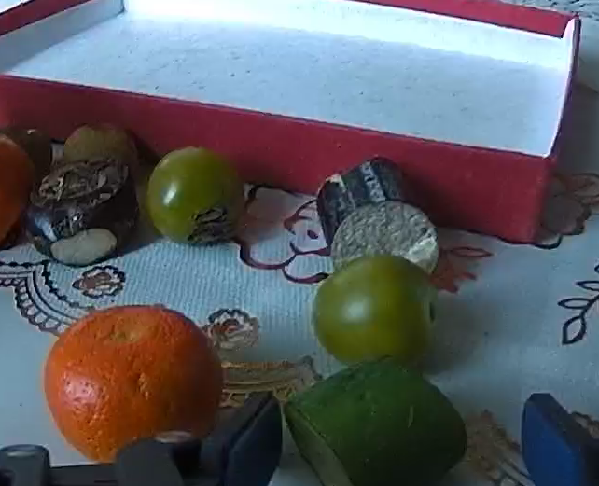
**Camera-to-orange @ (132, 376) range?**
Maybe 6.0 in.

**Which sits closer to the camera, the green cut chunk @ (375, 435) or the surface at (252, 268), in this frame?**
It's the green cut chunk @ (375, 435).

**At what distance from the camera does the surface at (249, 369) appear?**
Approximately 7.6 in.

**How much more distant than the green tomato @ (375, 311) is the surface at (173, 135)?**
Around 3.7 in, I think.

